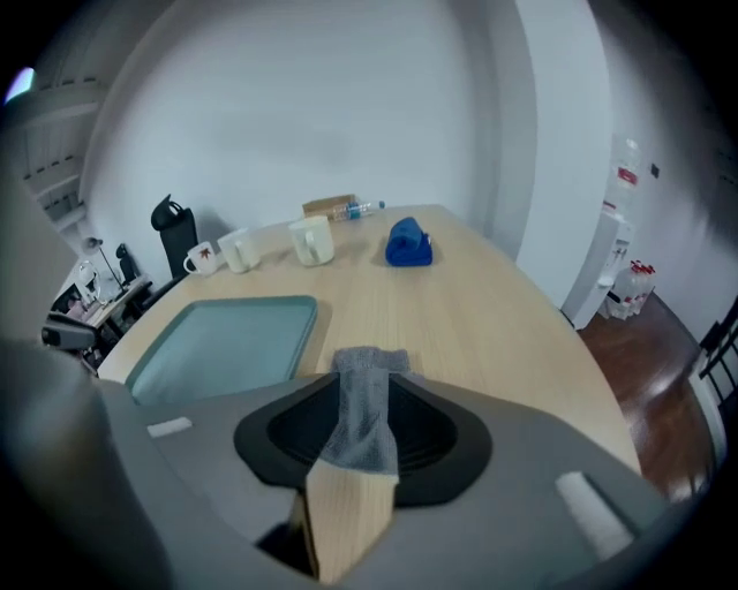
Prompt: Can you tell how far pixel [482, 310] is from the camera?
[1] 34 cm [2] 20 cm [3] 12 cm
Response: 2

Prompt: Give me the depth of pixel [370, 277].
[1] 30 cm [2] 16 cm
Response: 1

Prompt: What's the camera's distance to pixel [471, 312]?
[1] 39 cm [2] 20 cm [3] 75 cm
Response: 2

